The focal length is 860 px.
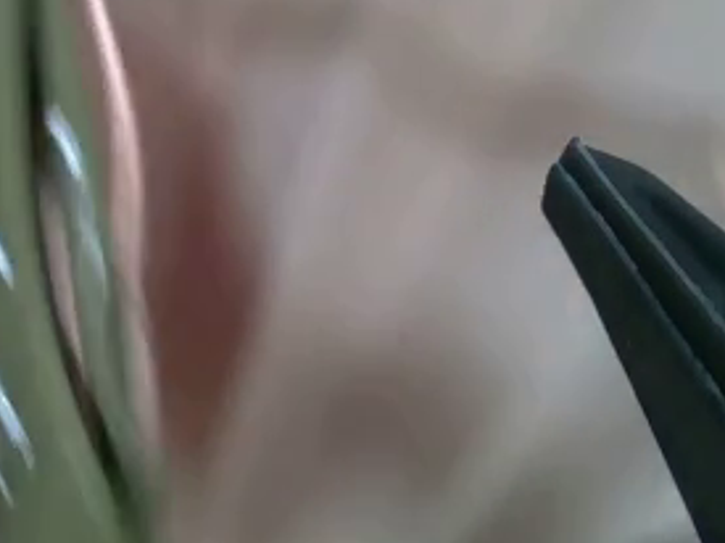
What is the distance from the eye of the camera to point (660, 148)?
1.796ft

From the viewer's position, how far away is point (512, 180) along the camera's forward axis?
1.869ft

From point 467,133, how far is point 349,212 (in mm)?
97

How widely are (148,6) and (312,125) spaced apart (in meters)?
0.13

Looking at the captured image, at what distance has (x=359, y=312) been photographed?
668 millimetres

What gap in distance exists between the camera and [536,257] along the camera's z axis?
61.7 centimetres

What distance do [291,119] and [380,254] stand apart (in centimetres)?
13.2

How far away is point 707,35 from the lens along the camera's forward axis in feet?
1.61

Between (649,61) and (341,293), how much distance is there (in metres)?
0.26

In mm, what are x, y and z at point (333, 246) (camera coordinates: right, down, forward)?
(-22, -18, 615)

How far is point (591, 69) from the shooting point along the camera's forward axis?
0.51 metres

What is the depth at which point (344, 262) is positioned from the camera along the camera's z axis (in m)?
0.63

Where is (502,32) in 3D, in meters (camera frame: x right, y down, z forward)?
(0.075, -0.132, 0.492)

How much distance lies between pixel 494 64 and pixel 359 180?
0.381ft

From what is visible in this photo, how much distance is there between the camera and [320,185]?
22.65 inches

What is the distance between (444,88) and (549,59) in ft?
0.19

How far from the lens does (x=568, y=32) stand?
492mm

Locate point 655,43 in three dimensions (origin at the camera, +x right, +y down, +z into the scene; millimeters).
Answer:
(154, -124, 495)
